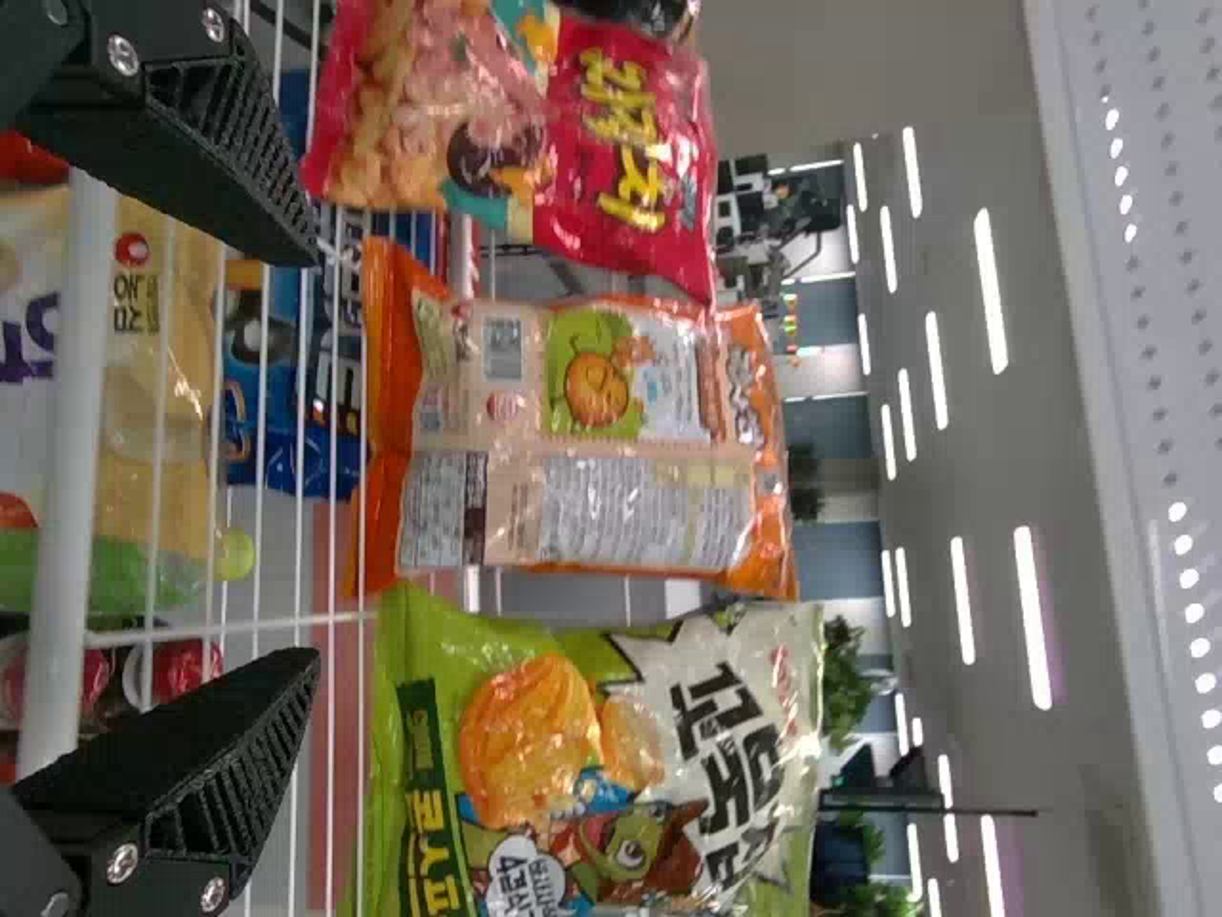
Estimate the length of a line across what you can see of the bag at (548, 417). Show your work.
Physical size ≈ 21.9 cm
Edges: (371, 415), (779, 421)
Apparent size = √((779 - 371)² + (421 - 415)²) = 408 px
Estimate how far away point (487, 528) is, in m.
0.342
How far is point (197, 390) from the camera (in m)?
0.361
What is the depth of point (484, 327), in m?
0.350
